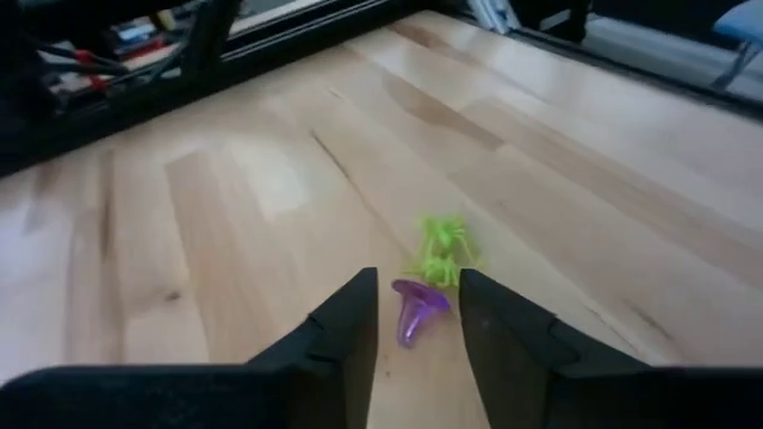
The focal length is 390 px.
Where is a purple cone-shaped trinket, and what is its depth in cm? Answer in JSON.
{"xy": [415, 309], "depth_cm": 14.9}
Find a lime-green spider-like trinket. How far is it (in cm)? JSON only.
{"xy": [444, 246], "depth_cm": 16.0}
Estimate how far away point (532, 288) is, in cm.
14.8
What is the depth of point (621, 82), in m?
0.236
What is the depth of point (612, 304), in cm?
13.8
